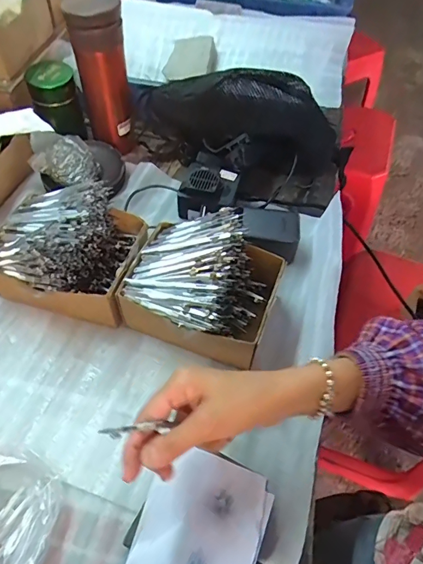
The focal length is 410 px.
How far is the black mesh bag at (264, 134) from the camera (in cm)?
60.7
